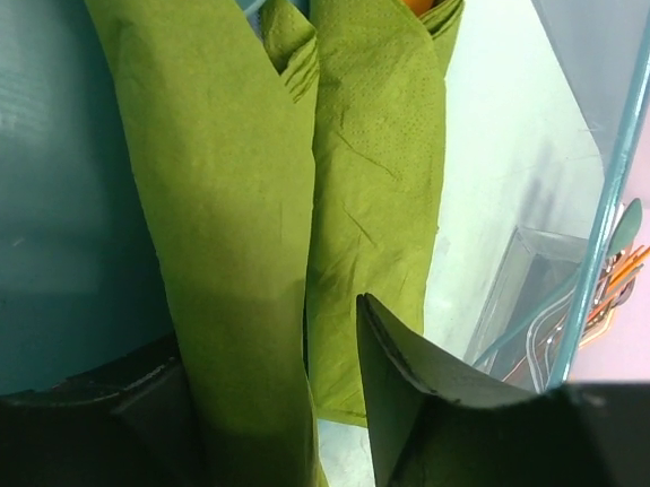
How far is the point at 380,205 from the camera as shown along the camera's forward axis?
0.519 ft

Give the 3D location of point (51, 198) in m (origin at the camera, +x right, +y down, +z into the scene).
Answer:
(-0.064, -0.011, 0.102)

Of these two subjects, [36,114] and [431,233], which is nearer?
[36,114]

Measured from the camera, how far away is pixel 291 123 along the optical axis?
4.04 inches

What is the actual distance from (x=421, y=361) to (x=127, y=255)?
8.1 centimetres

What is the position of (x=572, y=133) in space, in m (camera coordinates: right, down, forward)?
(0.229, -0.101, 0.415)

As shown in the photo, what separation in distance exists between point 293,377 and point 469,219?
0.209 m

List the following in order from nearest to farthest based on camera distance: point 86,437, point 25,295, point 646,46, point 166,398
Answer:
point 86,437
point 166,398
point 25,295
point 646,46

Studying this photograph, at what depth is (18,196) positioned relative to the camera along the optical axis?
96 millimetres

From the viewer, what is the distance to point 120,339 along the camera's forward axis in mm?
123

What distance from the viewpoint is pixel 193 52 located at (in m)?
0.084

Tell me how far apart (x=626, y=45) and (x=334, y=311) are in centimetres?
34.0

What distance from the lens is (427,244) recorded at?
6.96 inches

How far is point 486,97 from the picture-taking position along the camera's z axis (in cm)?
25.9

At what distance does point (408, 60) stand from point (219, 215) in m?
0.083

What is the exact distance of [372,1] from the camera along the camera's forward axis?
127 millimetres

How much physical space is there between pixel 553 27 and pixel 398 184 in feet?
0.770

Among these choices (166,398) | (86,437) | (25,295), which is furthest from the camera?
(25,295)

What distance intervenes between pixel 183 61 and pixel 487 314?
0.335 m

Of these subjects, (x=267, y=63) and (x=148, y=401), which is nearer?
(x=148, y=401)

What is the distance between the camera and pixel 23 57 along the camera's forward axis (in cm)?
9.1

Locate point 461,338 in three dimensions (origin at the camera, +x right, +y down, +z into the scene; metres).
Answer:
(0.103, 0.072, 0.337)

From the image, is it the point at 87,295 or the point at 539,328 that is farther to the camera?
the point at 539,328
